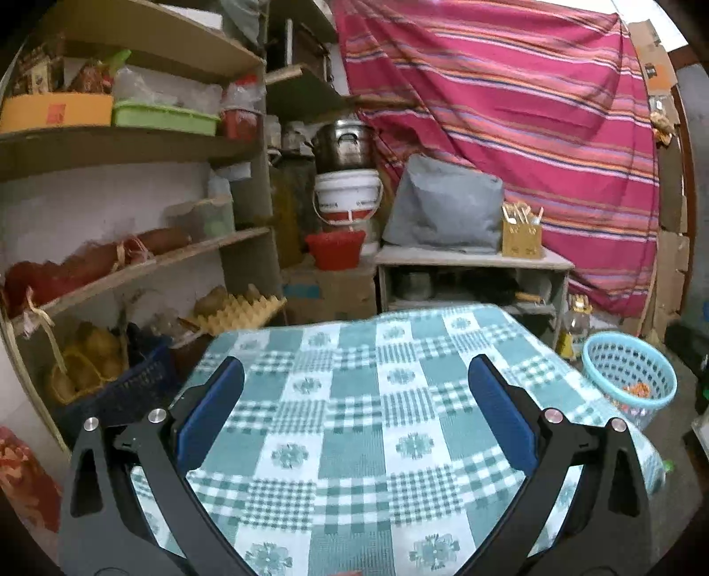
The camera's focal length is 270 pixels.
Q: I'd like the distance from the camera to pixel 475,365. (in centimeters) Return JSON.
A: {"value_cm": 10.2}
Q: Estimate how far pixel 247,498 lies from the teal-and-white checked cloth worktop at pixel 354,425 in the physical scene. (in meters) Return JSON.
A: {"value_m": 0.181}
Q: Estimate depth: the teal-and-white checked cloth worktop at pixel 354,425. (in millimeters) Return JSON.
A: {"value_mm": 345}
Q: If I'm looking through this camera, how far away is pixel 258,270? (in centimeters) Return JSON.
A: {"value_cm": 97.7}
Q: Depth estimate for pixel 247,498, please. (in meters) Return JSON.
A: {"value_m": 0.222}
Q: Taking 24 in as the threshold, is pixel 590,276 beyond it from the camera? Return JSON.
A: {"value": true}
